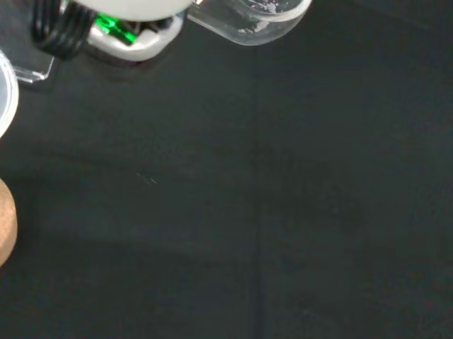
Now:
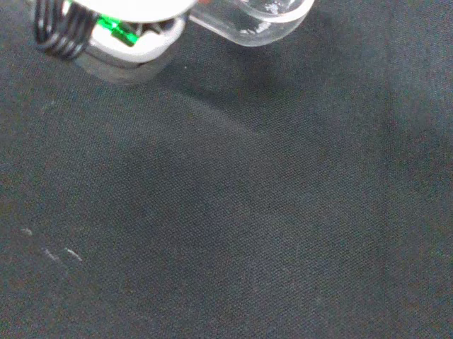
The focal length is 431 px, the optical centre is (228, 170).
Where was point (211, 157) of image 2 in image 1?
[197, 149]
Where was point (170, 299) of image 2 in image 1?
[190, 194]
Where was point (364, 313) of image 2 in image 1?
[255, 199]
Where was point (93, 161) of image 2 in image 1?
[156, 151]
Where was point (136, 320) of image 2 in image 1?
[180, 200]
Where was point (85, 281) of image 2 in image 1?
[161, 189]
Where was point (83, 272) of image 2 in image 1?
[160, 186]
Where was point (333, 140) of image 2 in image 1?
[240, 143]
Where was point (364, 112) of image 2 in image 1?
[251, 134]
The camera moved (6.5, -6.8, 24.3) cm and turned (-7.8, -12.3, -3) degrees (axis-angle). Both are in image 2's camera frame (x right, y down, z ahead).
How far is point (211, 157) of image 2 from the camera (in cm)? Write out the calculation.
Same point in image 1: (197, 149)
Lens distortion: small
Without the rotation = (197, 149) rotated by (7.8, 12.3, 3) degrees = (293, 90)
Parallax in x = 293 − 211 = 82 px
Pixels from centre = 293 − 228 = 65 px
Depth = (focal length × move right − pixels from centre × move ahead) / parallax = (431 × 6.5 − 65 × 24.3) / 82 = (2801.5 − 1579.5) / 82 = 1222 / 82 = 14.9 cm
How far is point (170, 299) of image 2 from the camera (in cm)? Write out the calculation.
Same point in image 1: (190, 194)
Lens distortion: small
Without the rotation = (190, 194) rotated by (7.8, 12.3, 3) degrees = (283, 135)
Parallax in y = 135 − 299 = -164 px
Pixels from centre = 135 − 170 = -35 px
Depth = (focal length × move down − pixels from centre × move ahead) / parallax = (431 × (-6.8) − (-35) × 24.3) / (-164) = (-2930.8 − (-850.5)) / (-164) = -2080.3 / (-164) = 12.7 cm
